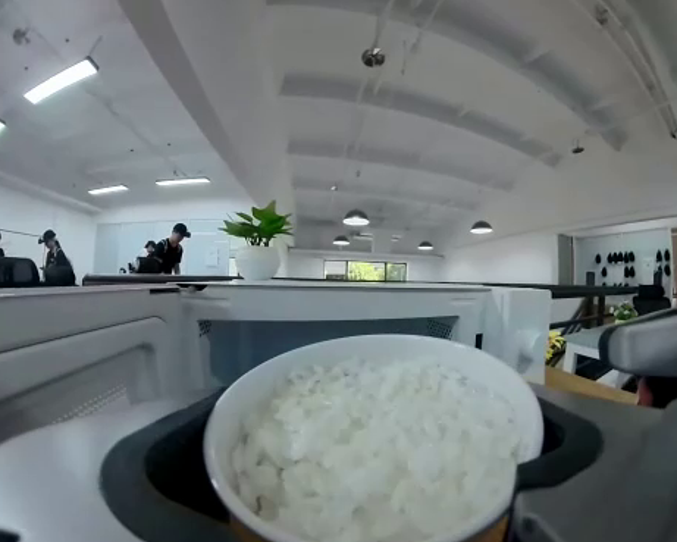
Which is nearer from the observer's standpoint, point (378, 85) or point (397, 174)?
point (378, 85)

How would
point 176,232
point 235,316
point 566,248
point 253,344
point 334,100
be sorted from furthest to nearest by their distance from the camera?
point 566,248 > point 334,100 > point 176,232 > point 253,344 > point 235,316

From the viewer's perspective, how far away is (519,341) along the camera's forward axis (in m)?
0.209

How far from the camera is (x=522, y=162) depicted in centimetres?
335.4

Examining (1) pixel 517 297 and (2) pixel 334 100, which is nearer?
(1) pixel 517 297

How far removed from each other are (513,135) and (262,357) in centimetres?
469.7

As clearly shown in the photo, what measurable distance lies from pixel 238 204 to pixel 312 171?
1617 millimetres

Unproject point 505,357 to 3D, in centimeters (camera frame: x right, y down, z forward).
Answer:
(19.9, 10.4, 20.9)

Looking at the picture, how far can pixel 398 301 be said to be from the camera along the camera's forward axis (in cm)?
21.9

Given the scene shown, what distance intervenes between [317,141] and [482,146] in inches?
117.45

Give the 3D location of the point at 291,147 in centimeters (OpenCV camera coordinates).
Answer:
(-88.6, -223.6, 378.2)

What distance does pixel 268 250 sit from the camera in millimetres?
296

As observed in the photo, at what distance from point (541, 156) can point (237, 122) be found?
498.4 centimetres

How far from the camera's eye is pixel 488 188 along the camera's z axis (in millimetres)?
4279

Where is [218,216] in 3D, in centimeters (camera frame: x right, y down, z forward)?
(-241.5, -109.2, 420.8)

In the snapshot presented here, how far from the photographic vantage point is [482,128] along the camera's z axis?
286.5 cm

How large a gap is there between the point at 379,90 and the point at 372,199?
2.644 m

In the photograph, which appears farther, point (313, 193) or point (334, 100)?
point (313, 193)

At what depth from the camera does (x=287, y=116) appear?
3112 millimetres

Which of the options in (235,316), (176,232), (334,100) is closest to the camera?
(235,316)

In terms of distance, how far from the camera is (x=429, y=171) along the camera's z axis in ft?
13.307

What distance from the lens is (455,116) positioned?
2.782 metres

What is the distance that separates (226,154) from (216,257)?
2.833 m
